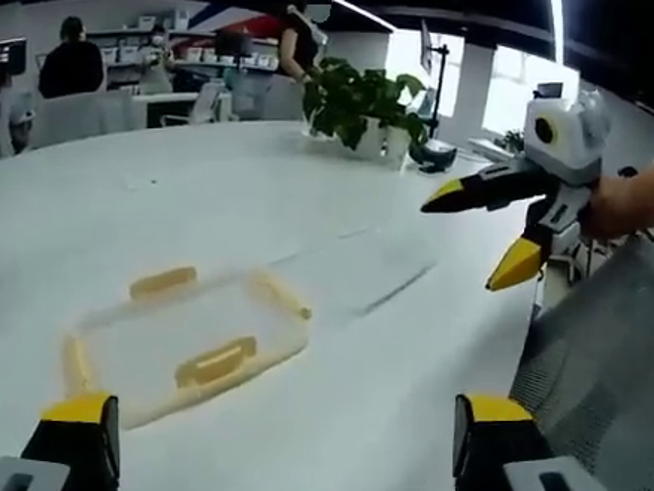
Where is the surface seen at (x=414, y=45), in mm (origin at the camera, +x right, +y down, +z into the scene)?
(1826, -3995, 5267)

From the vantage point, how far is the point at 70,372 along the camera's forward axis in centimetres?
16.1

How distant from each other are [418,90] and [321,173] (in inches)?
17.00

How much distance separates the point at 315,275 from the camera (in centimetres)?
33.7

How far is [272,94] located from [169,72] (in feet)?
12.802

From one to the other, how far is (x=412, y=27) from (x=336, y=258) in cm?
679.4

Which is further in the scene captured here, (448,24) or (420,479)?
(448,24)

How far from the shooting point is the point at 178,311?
0.819ft

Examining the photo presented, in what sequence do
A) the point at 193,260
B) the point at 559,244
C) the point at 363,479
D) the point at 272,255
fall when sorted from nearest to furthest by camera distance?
the point at 363,479 → the point at 559,244 → the point at 193,260 → the point at 272,255

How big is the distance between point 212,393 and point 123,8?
6.105 m

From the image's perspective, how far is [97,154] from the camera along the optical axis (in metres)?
0.643

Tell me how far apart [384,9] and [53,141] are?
5933 mm

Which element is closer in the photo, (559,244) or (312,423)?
(312,423)

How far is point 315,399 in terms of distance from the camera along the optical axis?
20.2 cm

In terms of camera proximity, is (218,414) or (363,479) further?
(218,414)

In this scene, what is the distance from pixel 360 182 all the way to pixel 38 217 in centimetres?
62.0

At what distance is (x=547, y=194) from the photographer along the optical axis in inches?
10.10

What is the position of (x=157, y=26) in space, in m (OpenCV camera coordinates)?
(-2.816, -3.835, 3.894)

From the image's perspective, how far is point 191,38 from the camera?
4.196 metres

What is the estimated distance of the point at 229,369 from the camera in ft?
0.630

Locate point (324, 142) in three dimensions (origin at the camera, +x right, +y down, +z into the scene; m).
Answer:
(-0.004, -0.348, 1.033)

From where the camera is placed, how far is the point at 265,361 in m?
0.222

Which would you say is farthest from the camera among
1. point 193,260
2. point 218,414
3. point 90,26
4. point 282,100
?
point 90,26
